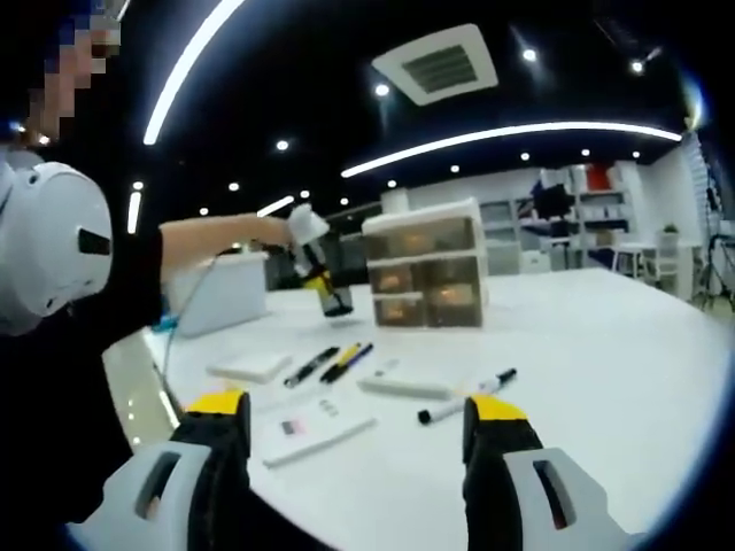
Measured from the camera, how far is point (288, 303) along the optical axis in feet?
3.87

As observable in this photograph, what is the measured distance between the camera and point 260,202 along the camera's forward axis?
16.170ft

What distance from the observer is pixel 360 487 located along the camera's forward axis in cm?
12.8

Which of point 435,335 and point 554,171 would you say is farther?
point 554,171

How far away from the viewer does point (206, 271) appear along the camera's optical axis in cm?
67.8

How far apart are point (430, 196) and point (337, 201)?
7.223ft

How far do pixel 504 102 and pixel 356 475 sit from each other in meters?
3.73

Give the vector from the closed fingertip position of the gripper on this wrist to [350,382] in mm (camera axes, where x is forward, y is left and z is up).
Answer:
(170, 24, -73)

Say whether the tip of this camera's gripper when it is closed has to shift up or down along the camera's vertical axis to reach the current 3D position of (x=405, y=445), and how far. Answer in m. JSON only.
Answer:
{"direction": "down", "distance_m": 0.078}

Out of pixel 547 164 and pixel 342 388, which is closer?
pixel 342 388

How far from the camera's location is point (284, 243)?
20.27 inches

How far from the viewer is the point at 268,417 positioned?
0.692 ft

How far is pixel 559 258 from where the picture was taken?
8.568ft

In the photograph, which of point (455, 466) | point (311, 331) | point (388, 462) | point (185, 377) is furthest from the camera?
point (311, 331)

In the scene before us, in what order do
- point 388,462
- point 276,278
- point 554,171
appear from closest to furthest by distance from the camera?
1. point 388,462
2. point 554,171
3. point 276,278

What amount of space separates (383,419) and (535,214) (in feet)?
17.68

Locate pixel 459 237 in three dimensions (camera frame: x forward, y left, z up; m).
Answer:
(0.389, -0.171, 0.081)

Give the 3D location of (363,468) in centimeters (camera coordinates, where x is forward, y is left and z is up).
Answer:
(14.7, -0.2, -14.1)

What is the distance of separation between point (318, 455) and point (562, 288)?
2.469ft

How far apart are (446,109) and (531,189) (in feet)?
9.98

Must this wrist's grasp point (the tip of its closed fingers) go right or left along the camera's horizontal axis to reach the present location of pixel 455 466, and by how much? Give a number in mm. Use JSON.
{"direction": "right", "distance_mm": 58}

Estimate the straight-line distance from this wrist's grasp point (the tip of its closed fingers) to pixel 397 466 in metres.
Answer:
0.09

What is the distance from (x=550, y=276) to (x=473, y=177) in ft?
16.28

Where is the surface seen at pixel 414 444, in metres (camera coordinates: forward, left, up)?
(0.166, -0.044, -0.133)

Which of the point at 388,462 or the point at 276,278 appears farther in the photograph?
the point at 276,278

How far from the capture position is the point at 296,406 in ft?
0.76

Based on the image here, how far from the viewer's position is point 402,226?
1.463 ft
